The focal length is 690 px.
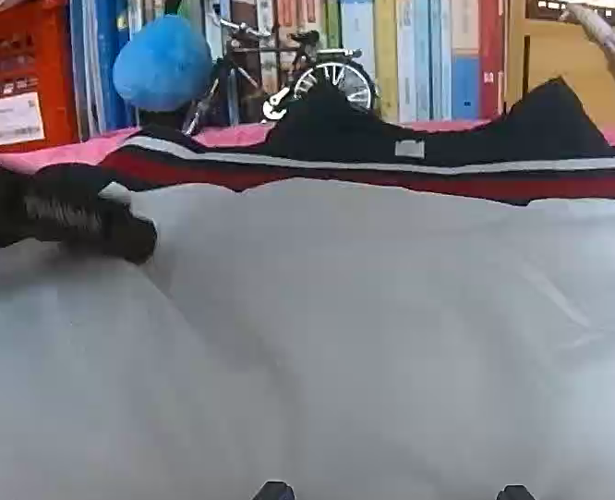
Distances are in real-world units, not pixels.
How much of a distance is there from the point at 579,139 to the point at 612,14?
22.2 cm

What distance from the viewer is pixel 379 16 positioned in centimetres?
54.9

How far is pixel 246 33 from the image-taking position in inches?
21.72

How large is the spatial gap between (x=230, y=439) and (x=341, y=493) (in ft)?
0.096

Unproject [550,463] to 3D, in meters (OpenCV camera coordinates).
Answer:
(0.054, 0.047, 0.143)

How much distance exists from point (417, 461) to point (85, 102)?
1.633 ft

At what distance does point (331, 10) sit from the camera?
55.1 cm

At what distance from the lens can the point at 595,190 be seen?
11.03 inches

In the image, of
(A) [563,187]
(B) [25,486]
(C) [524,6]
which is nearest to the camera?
(B) [25,486]

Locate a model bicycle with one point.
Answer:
(307,72)

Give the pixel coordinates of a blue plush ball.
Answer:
[159,65]

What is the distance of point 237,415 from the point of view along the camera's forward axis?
164 mm

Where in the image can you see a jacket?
[428,355]

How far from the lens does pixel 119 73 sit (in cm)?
51.2

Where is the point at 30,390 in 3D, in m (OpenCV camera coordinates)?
(-0.076, 0.036, 0.176)

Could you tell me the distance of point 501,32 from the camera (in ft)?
1.630

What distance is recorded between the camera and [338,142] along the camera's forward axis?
34.9 cm

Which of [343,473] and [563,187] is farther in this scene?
[563,187]

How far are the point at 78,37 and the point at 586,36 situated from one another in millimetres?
402
